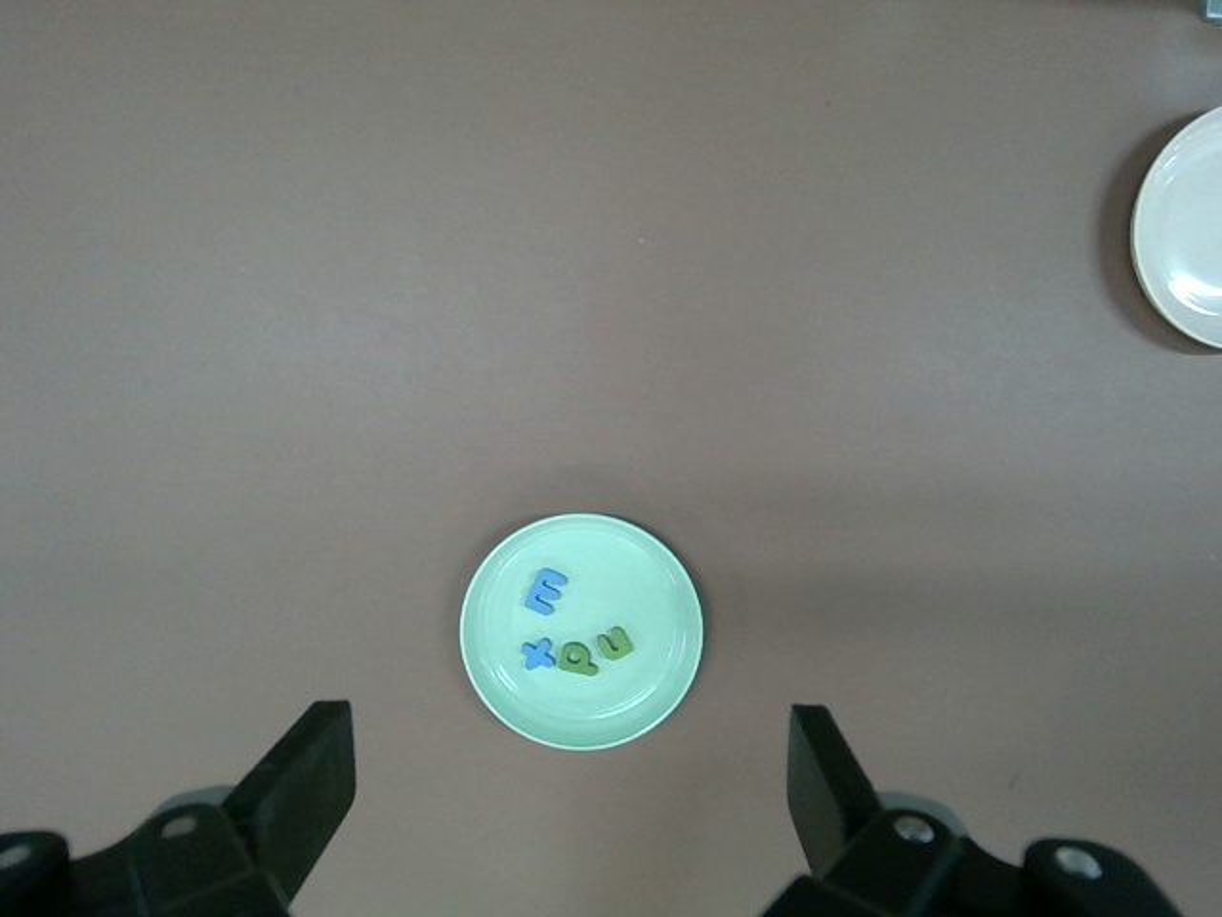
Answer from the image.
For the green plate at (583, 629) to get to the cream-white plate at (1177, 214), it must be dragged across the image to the right.
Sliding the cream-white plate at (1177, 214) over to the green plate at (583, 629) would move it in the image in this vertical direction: down.
